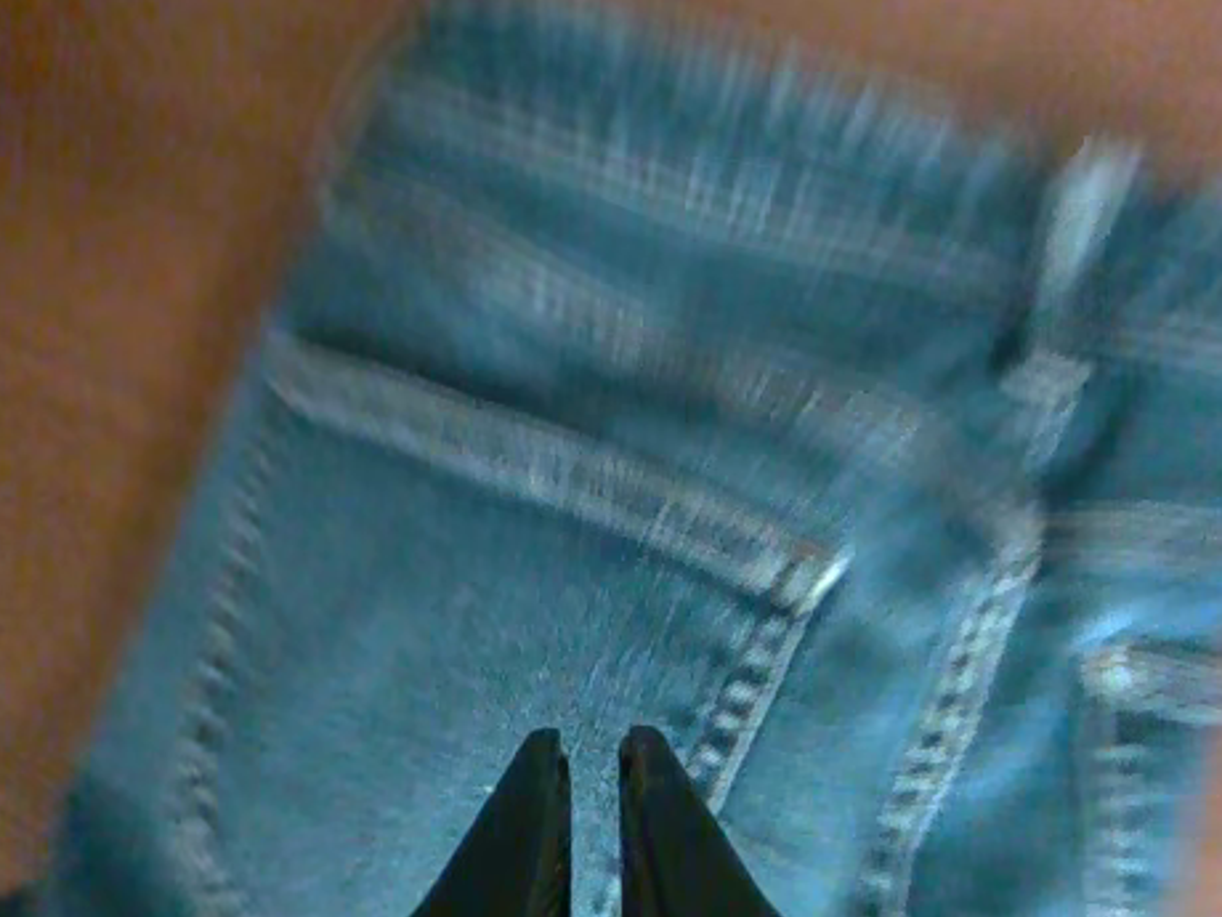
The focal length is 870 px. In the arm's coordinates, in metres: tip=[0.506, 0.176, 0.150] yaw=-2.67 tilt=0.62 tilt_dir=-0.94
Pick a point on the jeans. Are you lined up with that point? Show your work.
Jeans: at (545, 572)
Where the gripper would land if lowered straight down: (647, 690)
Gap right in the picture: about -0.022 m
Gap up in the picture: about 0.026 m
Picture right, in the arm's axes = (cos(yaw), sin(yaw)) = (cos(-2.67), sin(-2.67)) = (-0.891, -0.454)
Picture up, in the arm's axes = (-sin(yaw), cos(yaw)) = (0.454, -0.891)
Move = gap right * picture right + gap up * picture up = -0.022 * (-0.891, -0.454) + 0.026 * (0.454, -0.891) = (0.031, -0.013) m
Goal = tip + move = (0.506, 0.176) + (0.031, -0.013) = (0.537, 0.163) m
Length of the move = sqrt(0.031^2 + (-0.013)^2) = 0.034 m
Lined up (within 0.02 m)? 0.034 >= 0.02, so no
